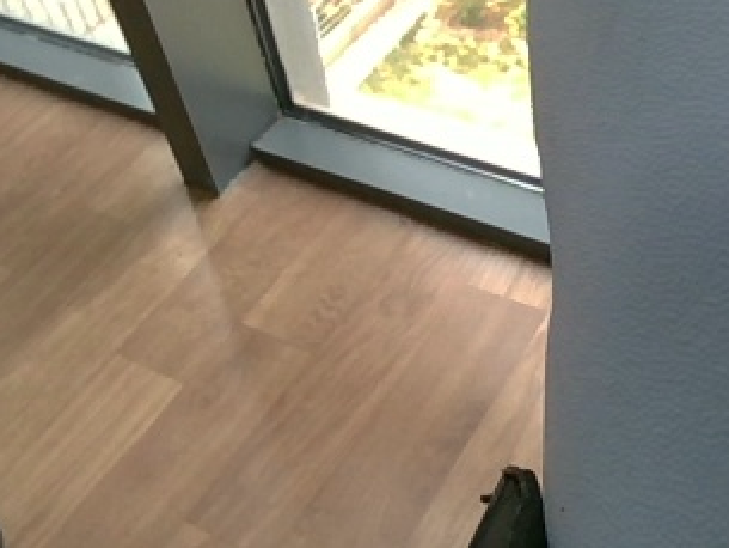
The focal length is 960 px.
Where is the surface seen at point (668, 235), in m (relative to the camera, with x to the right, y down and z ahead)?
(0.023, -0.003, 0.071)

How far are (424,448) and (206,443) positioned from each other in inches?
8.98

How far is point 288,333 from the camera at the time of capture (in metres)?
1.084

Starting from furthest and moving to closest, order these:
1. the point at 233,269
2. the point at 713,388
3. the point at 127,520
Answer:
the point at 233,269
the point at 127,520
the point at 713,388

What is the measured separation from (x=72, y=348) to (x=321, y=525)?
15.88 inches

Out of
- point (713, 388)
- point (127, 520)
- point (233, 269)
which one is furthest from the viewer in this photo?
point (233, 269)

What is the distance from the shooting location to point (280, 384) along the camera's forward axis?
1035mm

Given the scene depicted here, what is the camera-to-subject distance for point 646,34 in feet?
0.250

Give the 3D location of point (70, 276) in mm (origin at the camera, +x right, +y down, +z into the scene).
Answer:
(-360, 4, 1222)

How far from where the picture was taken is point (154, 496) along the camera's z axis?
966 millimetres

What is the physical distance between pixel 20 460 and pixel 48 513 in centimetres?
8.3

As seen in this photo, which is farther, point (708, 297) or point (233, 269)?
point (233, 269)

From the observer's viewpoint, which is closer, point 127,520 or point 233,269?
point 127,520

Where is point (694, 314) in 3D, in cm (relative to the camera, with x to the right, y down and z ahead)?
(2.5, 0.3, 6.9)

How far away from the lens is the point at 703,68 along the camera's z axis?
2.85 inches

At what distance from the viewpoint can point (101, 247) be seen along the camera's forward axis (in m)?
1.252

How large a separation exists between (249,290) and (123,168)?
338 millimetres

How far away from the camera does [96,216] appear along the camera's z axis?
1298 mm

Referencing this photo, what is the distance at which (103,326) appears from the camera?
1.148 meters

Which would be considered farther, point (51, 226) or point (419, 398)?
point (51, 226)

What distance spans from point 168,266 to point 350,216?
0.757 ft

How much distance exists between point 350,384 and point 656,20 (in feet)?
3.117

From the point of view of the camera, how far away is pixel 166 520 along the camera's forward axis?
945mm
